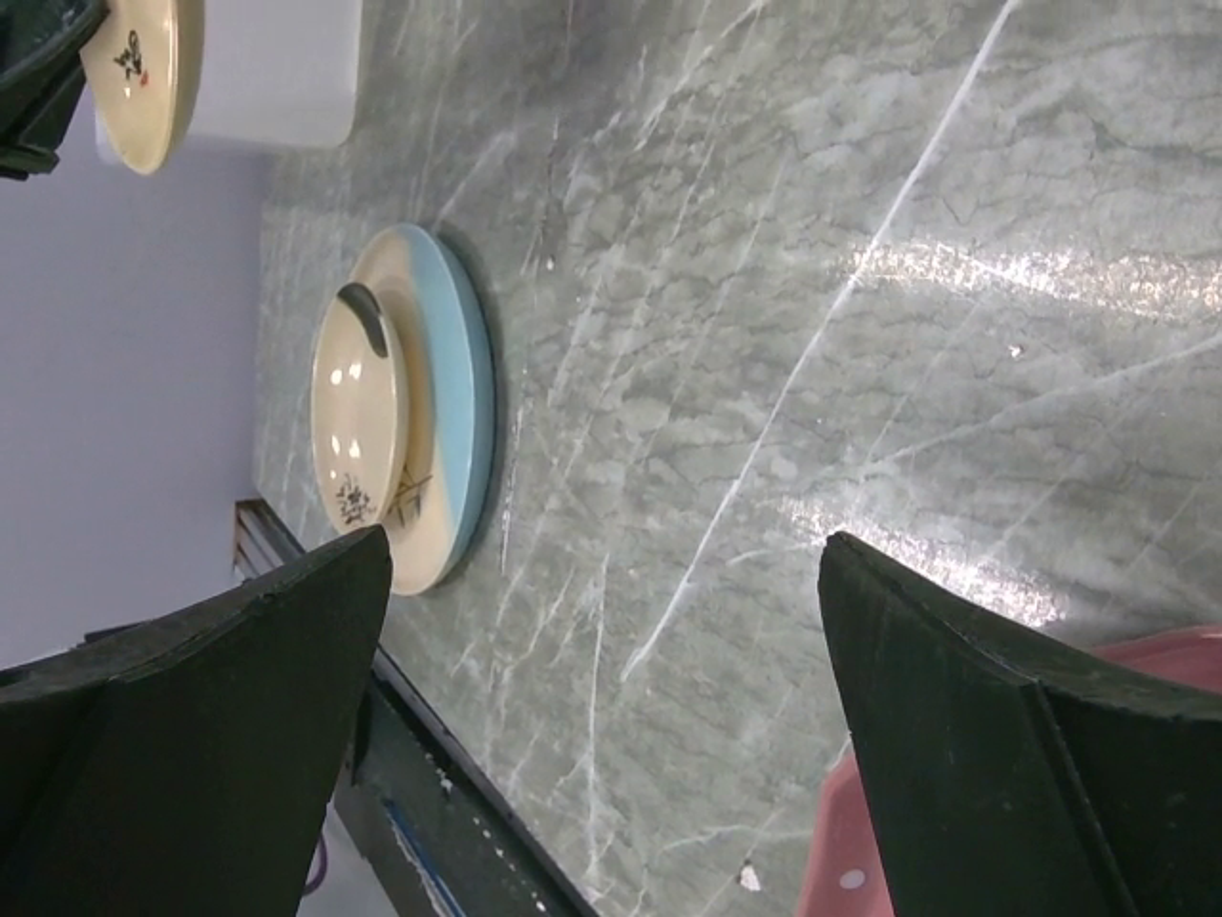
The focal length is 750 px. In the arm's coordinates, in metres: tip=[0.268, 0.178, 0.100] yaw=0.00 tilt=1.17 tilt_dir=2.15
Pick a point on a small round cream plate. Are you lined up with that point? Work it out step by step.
Small round cream plate: pixel (142, 62)
Spot straight below the gripper: (870, 523)
Gap right in the picture ≈ -0.215 m
Gap up in the picture ≈ 0.168 m
Picture right, in the arm's axes = (cos(yaw), sin(yaw)) = (cos(0.00), sin(0.00)) = (1.000, 0.000)
Picture up, in the arm's axes = (-sin(yaw), cos(yaw)) = (0.000, 1.000)
Move = gap right × picture right + gap up × picture up = -0.215 × (1.000, 0.000) + 0.168 × (0.000, 1.000) = (-0.215, 0.168) m
Goal = tip + move = (0.268, 0.178) + (-0.215, 0.168) = (0.053, 0.346) m
Distance to move = √((-0.215)² + 0.168²) = 0.273 m
Lined up (within 0.02 m)? 0.273 ≥ 0.02, so no
